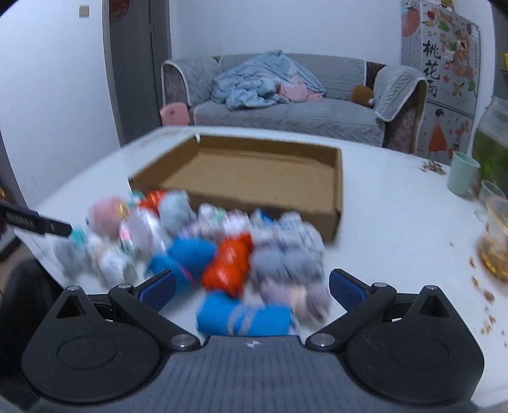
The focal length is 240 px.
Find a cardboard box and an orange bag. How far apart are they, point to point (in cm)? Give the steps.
Cardboard box: at (242, 174), depth ≈ 43.3 cm
Orange bag: at (230, 267), depth ≈ 22.3 cm
Difference across the image ≈ 12.9 cm
Depth difference = 43.3 - 22.3 = 21.0 cm
Distance = sqrt(difference across the image^2 + depth difference^2) = sqrt(12.9^2 + 21.0^2) = 24.6 cm
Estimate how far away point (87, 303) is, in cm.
6.5
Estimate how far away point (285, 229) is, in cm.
24.3
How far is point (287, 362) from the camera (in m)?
0.048
